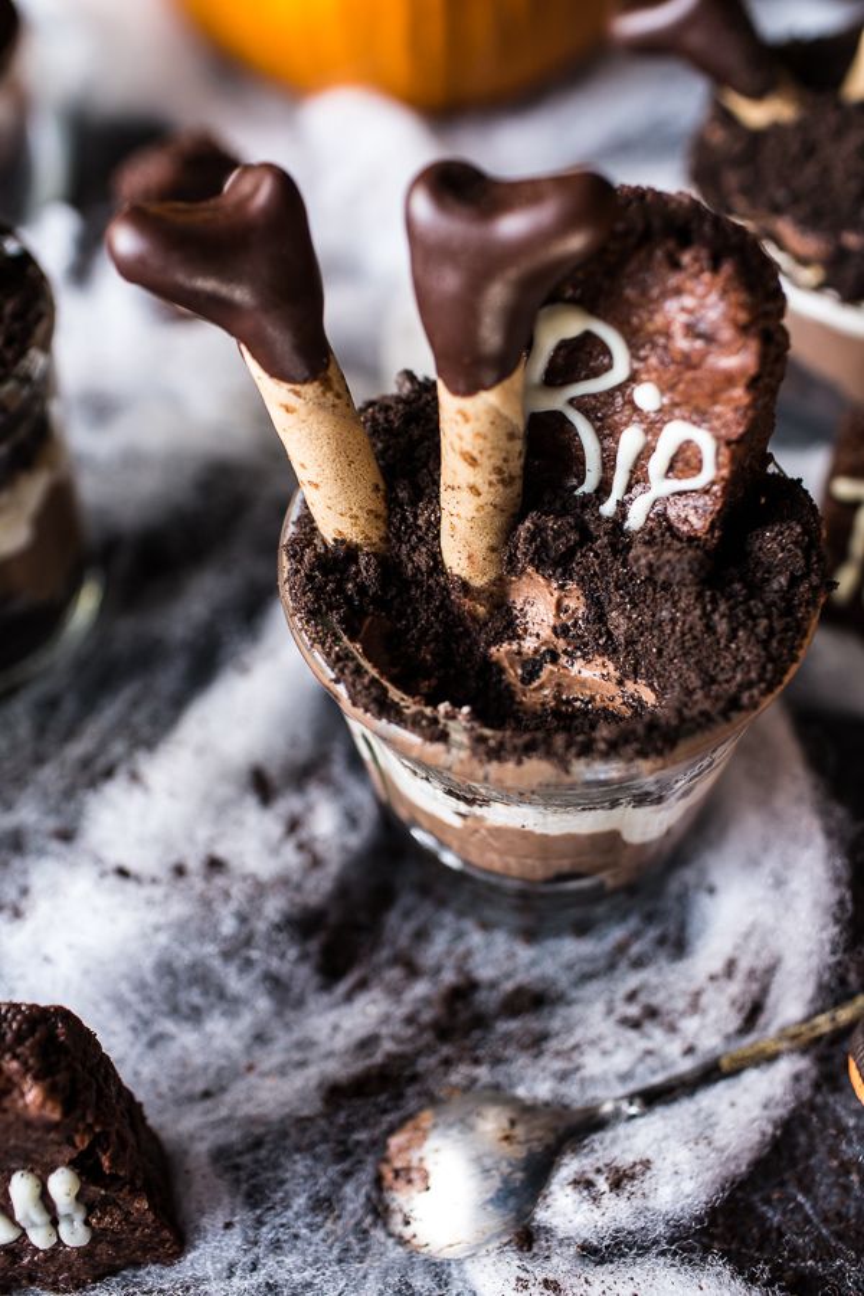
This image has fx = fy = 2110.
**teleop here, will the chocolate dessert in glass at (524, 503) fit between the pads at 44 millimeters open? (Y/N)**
N

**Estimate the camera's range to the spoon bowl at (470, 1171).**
Approximately 318 millimeters.

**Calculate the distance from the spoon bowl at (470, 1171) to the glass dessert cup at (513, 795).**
About 61 millimeters, straight-line.

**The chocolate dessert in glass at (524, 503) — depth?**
That's 308 millimeters.

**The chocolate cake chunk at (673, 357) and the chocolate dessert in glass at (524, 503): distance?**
Around 38 millimeters.

